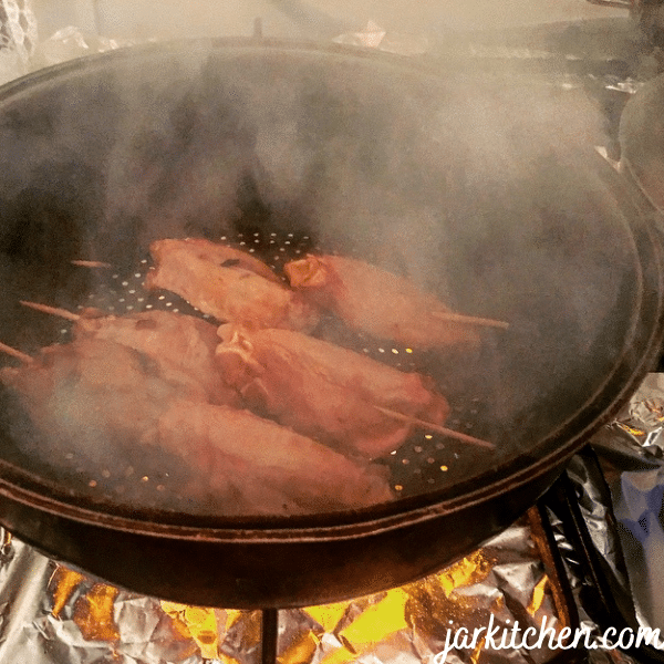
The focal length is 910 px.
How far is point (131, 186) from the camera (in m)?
0.567
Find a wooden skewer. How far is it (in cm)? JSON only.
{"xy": [436, 428], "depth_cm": 45.1}
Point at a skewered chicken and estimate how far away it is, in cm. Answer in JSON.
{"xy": [271, 457], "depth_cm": 43.9}
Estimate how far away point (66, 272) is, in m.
0.551
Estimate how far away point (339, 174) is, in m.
0.591
